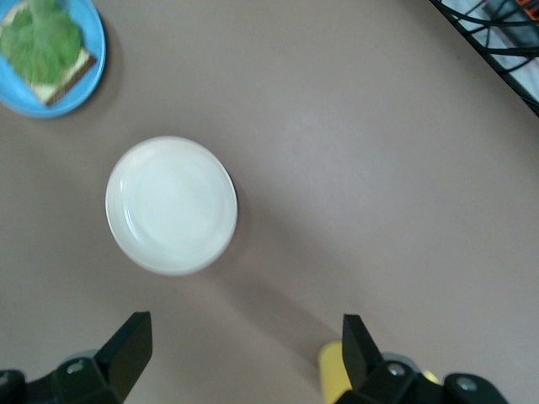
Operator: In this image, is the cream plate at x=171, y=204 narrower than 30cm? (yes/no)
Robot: Yes
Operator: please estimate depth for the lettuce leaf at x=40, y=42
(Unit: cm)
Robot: 46.1
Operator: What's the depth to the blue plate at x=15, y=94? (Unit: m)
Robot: 0.489
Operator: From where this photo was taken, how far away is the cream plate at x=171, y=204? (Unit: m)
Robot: 0.496
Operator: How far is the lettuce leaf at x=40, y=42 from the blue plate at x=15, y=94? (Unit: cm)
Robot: 9.1
